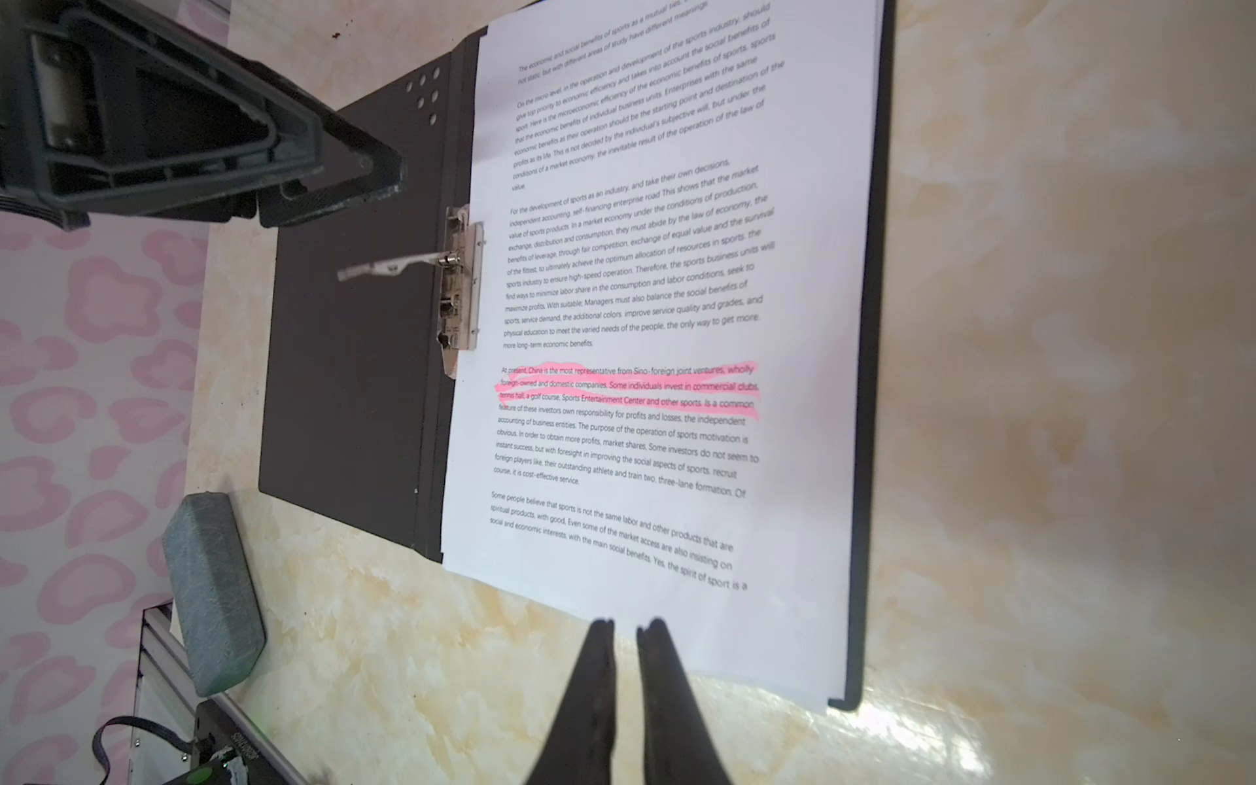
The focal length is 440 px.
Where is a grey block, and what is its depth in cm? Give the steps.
Location: (216, 600)
Opposite edges: (193, 493), (234, 684)
Apparent span = √((234 - 193)² + (684 - 493)²) = 195 px
True span ≈ 16.4 cm
Distance from the camera = focal length × true span / apparent span = 440 × 16.4 / 195 = 37.0 cm
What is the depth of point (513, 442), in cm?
23.8
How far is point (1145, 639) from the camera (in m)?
0.120
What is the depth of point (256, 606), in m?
0.388
